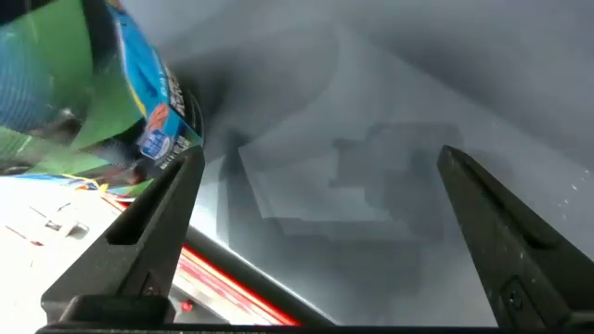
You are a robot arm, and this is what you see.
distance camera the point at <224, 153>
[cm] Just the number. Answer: 15
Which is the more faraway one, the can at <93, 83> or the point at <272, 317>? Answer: point at <272, 317>
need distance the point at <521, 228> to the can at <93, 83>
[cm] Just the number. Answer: 12
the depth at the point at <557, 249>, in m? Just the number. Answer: 0.08
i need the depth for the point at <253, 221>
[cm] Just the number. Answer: 15
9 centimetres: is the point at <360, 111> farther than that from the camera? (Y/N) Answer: Y
